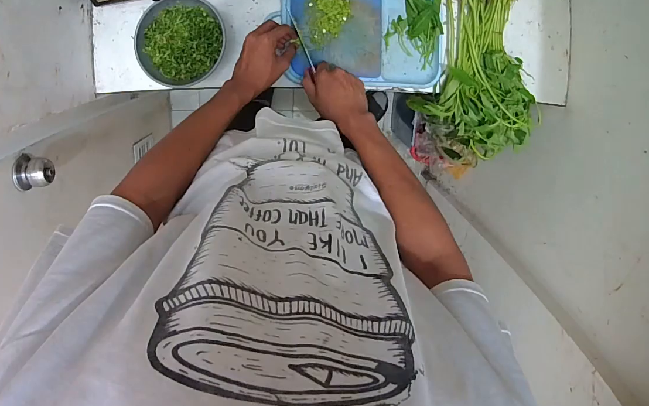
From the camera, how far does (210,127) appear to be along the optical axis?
44.8cm

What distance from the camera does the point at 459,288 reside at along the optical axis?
1.203 ft

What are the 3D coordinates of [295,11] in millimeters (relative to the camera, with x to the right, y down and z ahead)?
(-44, -335, 569)

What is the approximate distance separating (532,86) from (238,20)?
2.164 ft

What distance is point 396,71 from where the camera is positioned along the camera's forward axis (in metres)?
0.649

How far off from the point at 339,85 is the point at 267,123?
0.153 meters

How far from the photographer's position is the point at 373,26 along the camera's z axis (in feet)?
1.952

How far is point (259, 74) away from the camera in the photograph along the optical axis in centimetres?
51.4

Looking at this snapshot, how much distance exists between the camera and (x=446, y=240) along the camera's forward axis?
0.423 m

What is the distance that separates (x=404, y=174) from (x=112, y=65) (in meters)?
0.572

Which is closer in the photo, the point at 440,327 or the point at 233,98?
the point at 440,327

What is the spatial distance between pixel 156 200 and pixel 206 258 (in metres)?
0.158

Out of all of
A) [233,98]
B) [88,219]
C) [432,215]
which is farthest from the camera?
[233,98]

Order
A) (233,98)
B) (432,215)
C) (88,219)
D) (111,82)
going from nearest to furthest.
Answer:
(88,219)
(432,215)
(233,98)
(111,82)

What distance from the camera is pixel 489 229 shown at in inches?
42.87

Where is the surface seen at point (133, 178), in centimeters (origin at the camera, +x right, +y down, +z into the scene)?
(-21.6, -2.4, 36.7)

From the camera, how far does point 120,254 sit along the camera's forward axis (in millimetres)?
263

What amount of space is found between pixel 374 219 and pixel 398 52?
0.383 meters

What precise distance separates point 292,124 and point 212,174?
14.8 centimetres

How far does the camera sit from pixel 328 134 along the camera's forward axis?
49.2 cm

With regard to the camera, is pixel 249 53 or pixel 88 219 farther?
pixel 249 53

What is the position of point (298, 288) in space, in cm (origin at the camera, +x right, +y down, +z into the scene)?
(-1.9, 6.7, 27.4)

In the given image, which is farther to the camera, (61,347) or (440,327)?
(440,327)
